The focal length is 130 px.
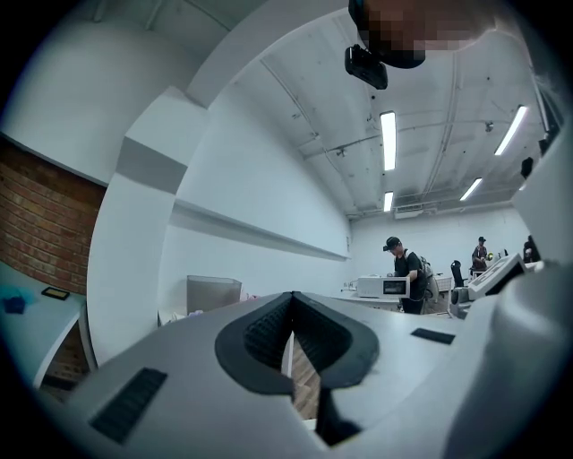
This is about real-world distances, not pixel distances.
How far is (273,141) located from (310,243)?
1.566 metres

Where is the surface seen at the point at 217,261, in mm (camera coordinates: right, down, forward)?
(-601, 283, 1031)

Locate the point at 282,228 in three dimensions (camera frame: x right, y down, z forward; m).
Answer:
(-0.076, 0.007, 1.549)

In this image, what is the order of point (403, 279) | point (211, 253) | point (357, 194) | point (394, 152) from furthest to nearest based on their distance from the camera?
1. point (357, 194)
2. point (394, 152)
3. point (403, 279)
4. point (211, 253)

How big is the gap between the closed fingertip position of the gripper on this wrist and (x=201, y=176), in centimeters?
105.1

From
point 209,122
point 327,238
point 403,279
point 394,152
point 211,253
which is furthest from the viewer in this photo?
point 327,238

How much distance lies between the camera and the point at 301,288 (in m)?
2.040

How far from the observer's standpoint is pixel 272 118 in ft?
5.284

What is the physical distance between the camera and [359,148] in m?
2.053

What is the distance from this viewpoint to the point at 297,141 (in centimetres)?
197.4

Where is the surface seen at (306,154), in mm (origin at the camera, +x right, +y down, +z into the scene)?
(316, -1313, 2239)

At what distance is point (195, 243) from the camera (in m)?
0.904

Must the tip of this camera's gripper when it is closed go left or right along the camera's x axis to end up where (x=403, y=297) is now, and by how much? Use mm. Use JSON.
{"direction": "right", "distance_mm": 1311}

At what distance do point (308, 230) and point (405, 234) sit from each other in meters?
4.082

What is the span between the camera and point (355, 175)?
9.037 ft

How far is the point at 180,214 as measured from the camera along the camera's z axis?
82.8 cm

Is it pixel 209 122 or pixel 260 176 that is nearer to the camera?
pixel 209 122

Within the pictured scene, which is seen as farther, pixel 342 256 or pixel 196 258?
pixel 342 256

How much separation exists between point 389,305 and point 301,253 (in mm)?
1411

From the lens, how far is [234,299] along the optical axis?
0.781m

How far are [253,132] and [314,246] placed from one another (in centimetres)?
184.5

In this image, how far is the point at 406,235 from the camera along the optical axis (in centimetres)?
377.4

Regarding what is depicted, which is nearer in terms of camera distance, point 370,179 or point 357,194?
point 370,179

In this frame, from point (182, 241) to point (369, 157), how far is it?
307.9 cm

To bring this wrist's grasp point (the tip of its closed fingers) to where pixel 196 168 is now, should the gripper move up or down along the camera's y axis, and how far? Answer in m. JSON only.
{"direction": "up", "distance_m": 0.476}

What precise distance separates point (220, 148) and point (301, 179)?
4.501 ft

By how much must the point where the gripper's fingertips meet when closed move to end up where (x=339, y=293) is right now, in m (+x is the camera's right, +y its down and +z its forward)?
(0.717, 0.893, 1.638)
